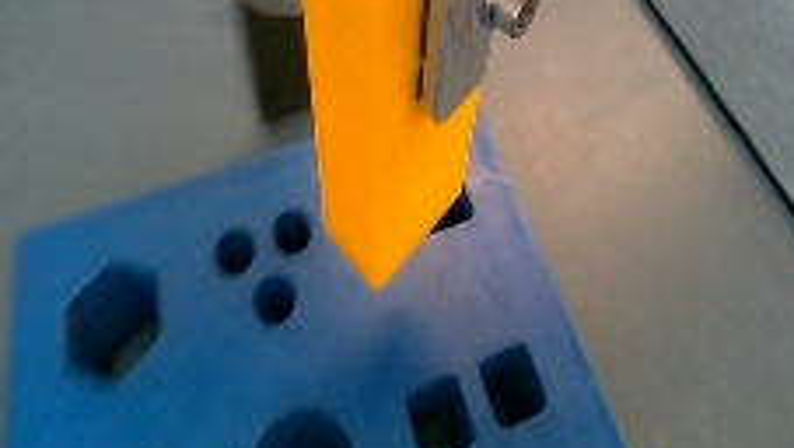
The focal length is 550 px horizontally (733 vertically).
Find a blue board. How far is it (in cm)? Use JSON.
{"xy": [173, 348], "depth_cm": 22.8}
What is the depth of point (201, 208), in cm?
25.9
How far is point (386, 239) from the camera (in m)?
0.176
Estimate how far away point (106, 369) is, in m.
0.266
